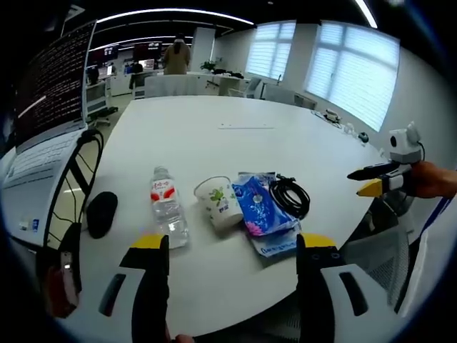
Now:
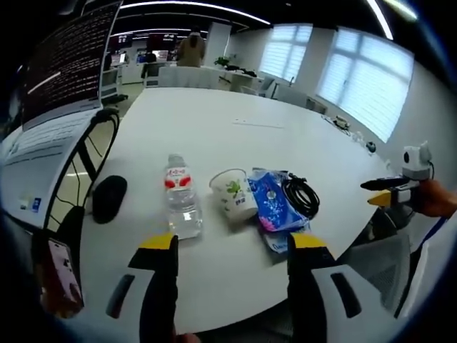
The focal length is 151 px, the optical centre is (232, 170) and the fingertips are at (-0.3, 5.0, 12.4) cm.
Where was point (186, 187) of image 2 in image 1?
[171, 199]
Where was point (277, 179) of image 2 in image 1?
[264, 181]
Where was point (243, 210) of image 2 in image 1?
[227, 217]
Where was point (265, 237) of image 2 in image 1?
[253, 242]
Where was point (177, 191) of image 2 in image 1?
[163, 202]
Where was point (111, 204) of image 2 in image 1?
[104, 219]
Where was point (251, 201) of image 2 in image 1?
[235, 208]
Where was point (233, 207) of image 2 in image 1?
[217, 215]
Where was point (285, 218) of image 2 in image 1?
[272, 221]
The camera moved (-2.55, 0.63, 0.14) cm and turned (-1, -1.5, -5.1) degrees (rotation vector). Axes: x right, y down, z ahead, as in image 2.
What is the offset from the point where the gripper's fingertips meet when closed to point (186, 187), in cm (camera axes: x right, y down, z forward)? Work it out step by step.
In image 1: (171, 199)
Lens distortion: too large to triangulate
Depth ≈ 22.5 cm
Right of the camera ≈ -7.2 cm
Down from the camera ≈ 2.7 cm
From the fingertips = (right, down, depth) − fingertips = (-7.2, 2.7, 22.5) − (-0.3, 5.0, 12.4) = (-6.9, -2.3, 10.1) cm
Would closing now pinch that exact spot? no
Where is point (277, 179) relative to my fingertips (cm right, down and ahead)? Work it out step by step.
In image 1: (264, 181)
Lens distortion: too large to triangulate
Depth ≈ 35.6 cm
Right of the camera ≈ 10.8 cm
Down from the camera ≈ 2.1 cm
From the fingertips = (right, down, depth) − fingertips = (10.8, 2.1, 35.6) − (-0.3, 5.0, 12.4) = (11.1, -2.9, 23.2) cm
Would closing now pinch that exact spot? no
